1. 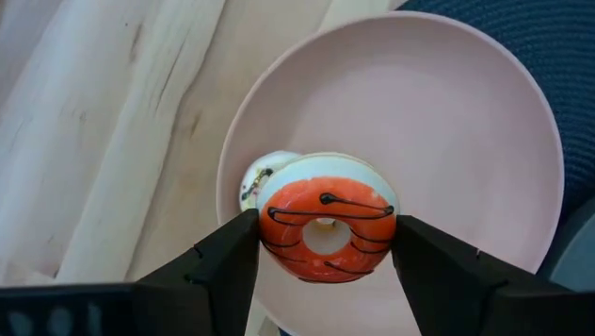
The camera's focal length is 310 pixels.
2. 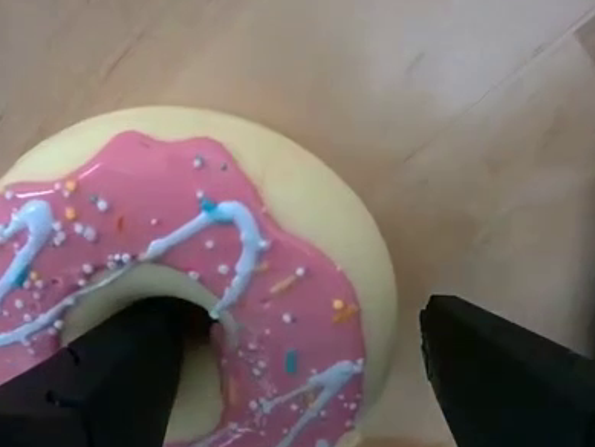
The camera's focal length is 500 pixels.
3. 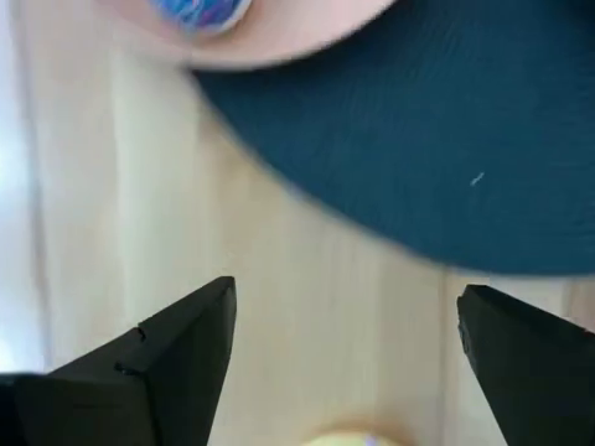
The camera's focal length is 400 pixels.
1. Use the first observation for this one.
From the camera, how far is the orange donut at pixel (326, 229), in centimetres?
10 cm
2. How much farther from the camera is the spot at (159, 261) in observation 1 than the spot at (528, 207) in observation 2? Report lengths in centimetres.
8 cm
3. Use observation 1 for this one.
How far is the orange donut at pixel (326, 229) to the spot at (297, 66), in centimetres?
9 cm
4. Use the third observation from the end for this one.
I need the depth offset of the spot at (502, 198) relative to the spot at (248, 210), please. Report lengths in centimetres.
8 cm
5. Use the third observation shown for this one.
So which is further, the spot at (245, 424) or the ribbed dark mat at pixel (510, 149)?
the spot at (245, 424)
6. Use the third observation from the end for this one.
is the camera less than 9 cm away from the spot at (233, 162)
no
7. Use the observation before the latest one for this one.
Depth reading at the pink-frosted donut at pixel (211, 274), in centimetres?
8 cm
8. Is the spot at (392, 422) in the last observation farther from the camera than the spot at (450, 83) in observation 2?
yes
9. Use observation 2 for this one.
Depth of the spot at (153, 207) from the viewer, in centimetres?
7 cm
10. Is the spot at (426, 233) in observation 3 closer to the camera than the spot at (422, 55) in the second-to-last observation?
no
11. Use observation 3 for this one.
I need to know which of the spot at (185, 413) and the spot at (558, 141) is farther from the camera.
the spot at (558, 141)
